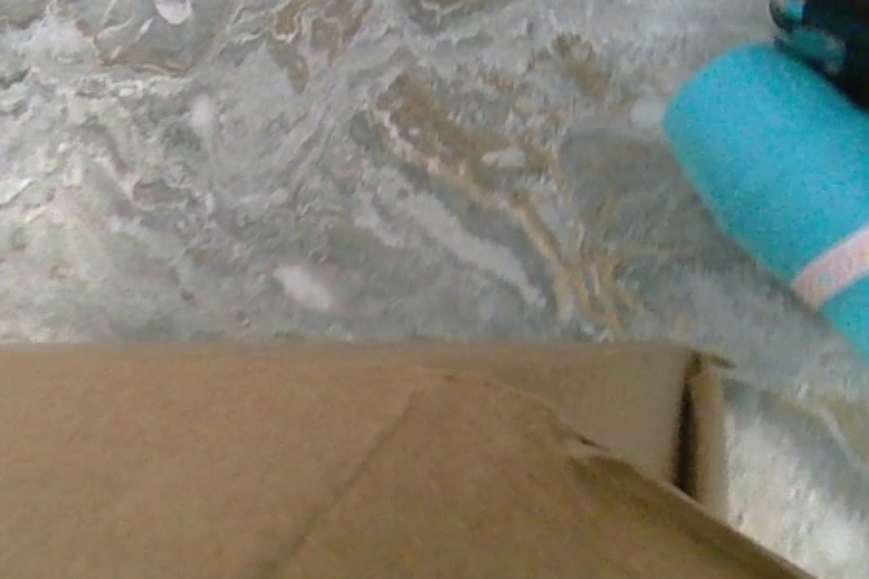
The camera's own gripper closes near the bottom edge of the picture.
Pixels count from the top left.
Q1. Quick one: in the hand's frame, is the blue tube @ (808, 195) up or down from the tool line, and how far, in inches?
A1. Just 0.4in up.

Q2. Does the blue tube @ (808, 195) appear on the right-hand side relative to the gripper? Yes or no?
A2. Yes.

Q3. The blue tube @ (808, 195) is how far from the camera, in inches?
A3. It's roughly 7.5in from the lens.

